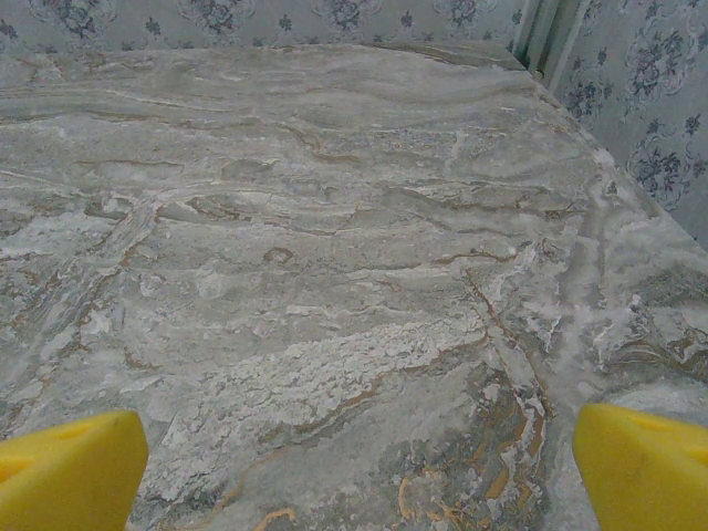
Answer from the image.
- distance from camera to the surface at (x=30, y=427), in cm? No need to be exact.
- 16 cm.
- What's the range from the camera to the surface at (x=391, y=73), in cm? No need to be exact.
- 37 cm.
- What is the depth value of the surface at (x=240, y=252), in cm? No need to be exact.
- 22 cm.
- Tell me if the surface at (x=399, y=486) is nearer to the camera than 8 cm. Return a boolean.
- False
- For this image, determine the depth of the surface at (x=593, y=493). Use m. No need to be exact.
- 0.09 m.
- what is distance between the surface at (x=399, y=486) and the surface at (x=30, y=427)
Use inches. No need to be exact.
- 5 in.
